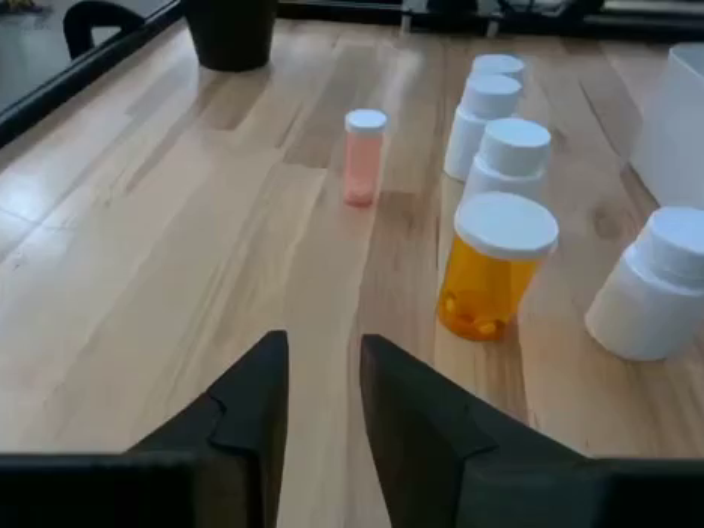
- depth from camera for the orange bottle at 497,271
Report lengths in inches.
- 8.6 in
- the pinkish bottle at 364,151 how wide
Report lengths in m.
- 0.023 m
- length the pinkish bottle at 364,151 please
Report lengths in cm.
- 6.5 cm
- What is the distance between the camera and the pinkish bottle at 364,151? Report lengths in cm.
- 31.4 cm
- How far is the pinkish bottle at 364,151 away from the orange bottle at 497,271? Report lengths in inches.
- 5.2 in
